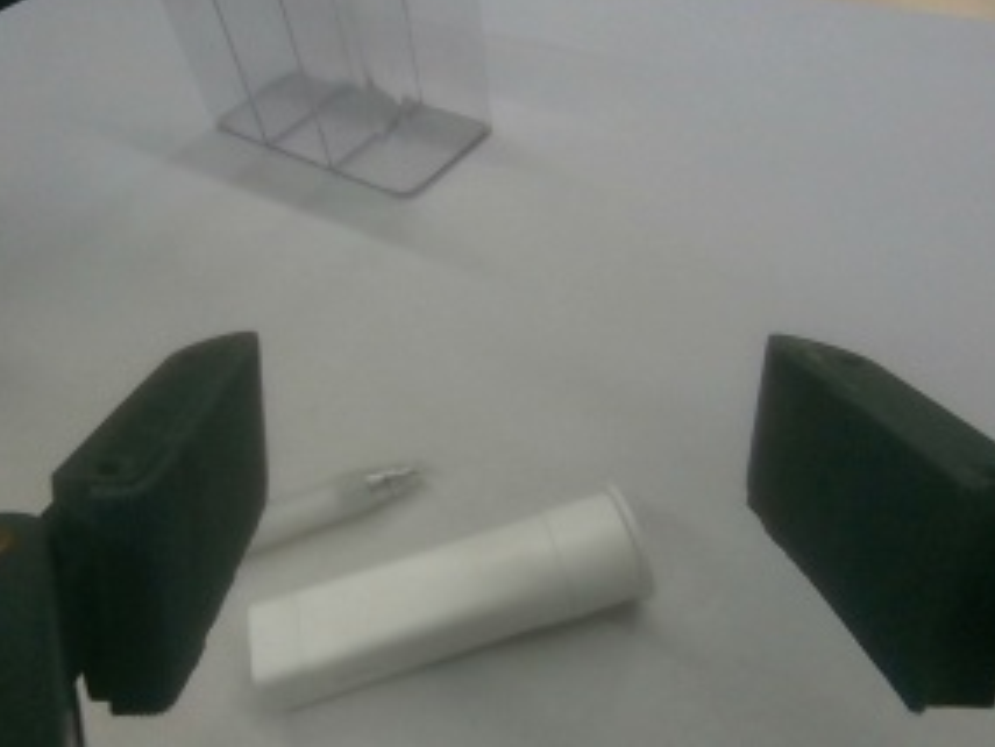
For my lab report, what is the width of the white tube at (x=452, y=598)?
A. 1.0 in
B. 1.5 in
A

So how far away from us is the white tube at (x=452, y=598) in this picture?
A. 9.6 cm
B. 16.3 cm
B

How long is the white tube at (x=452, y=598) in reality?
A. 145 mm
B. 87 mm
B

